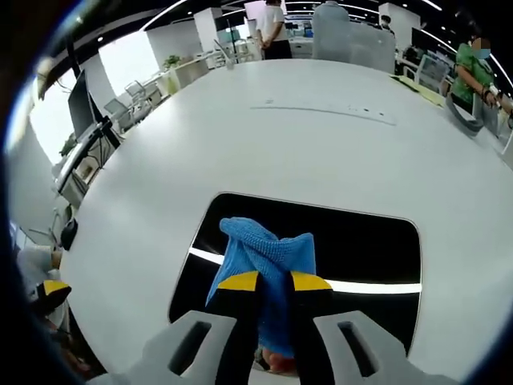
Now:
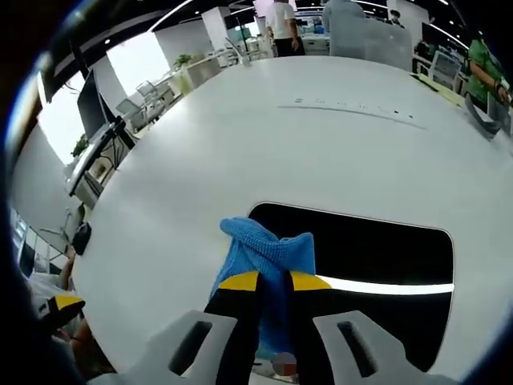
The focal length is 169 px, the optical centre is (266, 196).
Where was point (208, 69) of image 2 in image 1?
[197, 70]
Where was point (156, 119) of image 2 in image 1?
[142, 119]
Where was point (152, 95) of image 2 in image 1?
[140, 96]
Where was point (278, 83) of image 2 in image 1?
[261, 85]
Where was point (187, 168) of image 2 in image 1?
[170, 166]
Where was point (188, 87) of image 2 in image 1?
[175, 88]
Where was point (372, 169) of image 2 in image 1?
[345, 165]
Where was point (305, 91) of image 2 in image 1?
[286, 93]
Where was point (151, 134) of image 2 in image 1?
[137, 134]
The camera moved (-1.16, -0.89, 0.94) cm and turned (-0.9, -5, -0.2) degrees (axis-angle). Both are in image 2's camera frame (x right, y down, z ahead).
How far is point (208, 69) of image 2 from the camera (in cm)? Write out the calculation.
In image 1: (197, 70)
Lens distortion: too large to triangulate
Depth ~ 277.0 cm
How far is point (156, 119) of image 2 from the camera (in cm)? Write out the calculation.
In image 1: (142, 119)
Lens distortion: too large to triangulate
Depth ~ 200.7 cm
